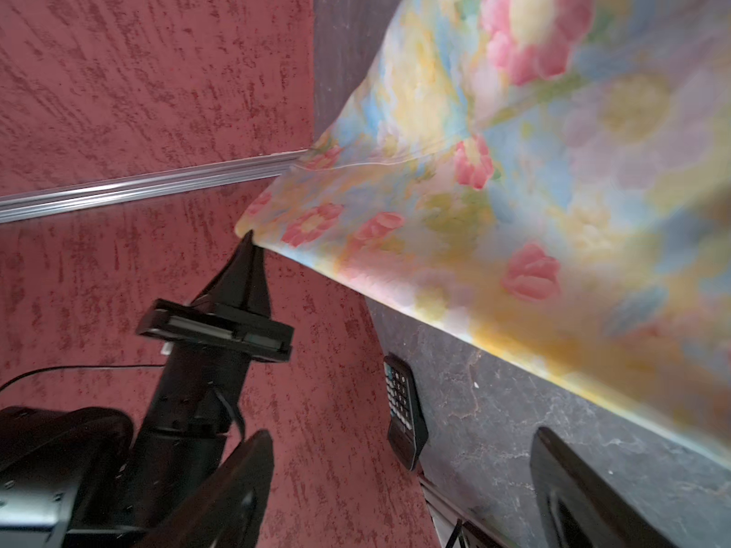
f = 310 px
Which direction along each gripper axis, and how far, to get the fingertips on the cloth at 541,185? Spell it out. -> Right by seven centimetres, up by five centimetres, forward by eleven centimetres.
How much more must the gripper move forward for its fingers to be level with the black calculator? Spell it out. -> Twenty-seven centimetres.
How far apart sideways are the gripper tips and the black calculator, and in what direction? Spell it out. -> Right by one centimetre.
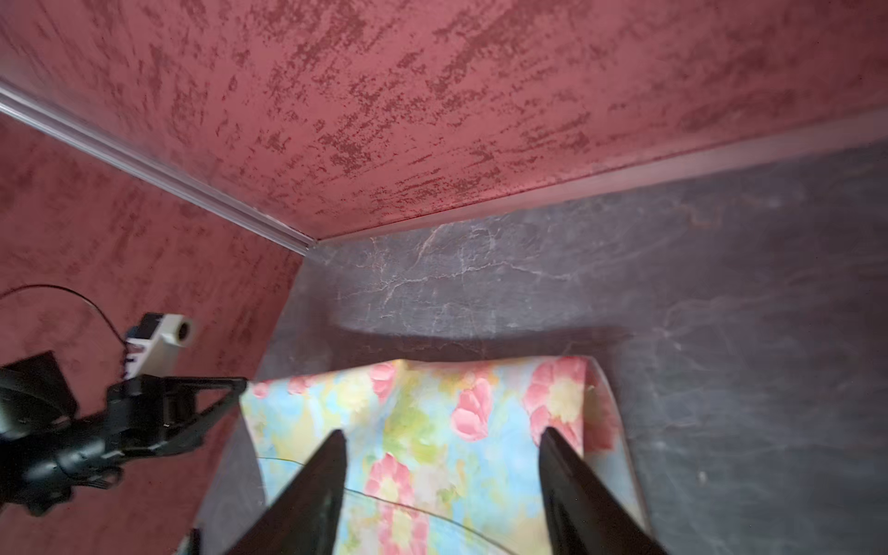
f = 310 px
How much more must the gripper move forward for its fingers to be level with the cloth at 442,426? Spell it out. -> Eight centimetres.
